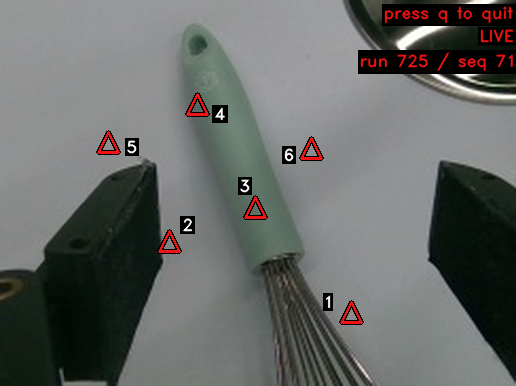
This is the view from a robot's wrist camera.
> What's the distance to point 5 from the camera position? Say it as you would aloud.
Twenty-one centimetres.
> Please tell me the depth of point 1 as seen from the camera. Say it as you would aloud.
Nineteen centimetres.
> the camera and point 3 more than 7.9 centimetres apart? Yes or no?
Yes.
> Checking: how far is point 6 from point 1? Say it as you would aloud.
Seven centimetres.
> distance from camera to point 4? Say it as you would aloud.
Twenty centimetres.
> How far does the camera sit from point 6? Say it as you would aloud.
Twenty-one centimetres.
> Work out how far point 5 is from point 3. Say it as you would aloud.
Eight centimetres.
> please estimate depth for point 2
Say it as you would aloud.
Nineteen centimetres.
